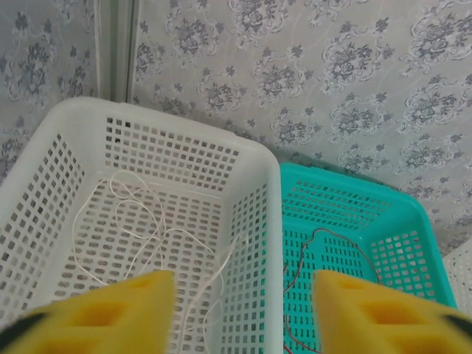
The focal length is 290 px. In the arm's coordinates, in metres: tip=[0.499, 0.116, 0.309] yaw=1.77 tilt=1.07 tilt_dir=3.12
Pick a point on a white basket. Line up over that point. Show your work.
White basket: pixel (215, 178)
Spot straight below the gripper: (149, 340)
Offset right in the picture ~ 0.052 m
Offset up in the picture ~ 0.198 m
Picture right, in the arm's axes = (cos(yaw), sin(yaw)) = (cos(1.77), sin(1.77)) = (-0.198, 0.980)
Picture up, in the arm's axes = (-sin(yaw), cos(yaw)) = (-0.980, -0.198)
Move = offset right * picture right + offset up * picture up = 0.052 * (-0.198, 0.980) + 0.198 * (-0.980, -0.198) = (-0.204, 0.012) m
Goal = tip + move = (0.499, 0.116) + (-0.204, 0.012) = (0.295, 0.128) m
Distance to move = sqrt((-0.204)**2 + 0.012**2) = 0.204 m
Already lined up (within 0.02 m)? 0.204 >= 0.02, so no
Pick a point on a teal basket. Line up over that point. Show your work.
Teal basket: pixel (379, 217)
Spot straight below the gripper: (149, 340)
Offset right in the picture ~ 0.322 m
Offset up in the picture ~ 0.178 m
Picture right, in the arm's axes = (cos(yaw), sin(yaw)) = (cos(1.77), sin(1.77)) = (-0.198, 0.980)
Picture up, in the arm's axes = (-sin(yaw), cos(yaw)) = (-0.980, -0.198)
Move = offset right * picture right + offset up * picture up = 0.322 * (-0.198, 0.980) + 0.178 * (-0.980, -0.198) = (-0.238, 0.280) m
Goal = tip + move = (0.499, 0.116) + (-0.238, 0.280) = (0.261, 0.396) m
Distance to move = sqrt((-0.238)**2 + 0.280**2) = 0.367 m
Already lined up (within 0.02 m)? 0.367 >= 0.02, so no
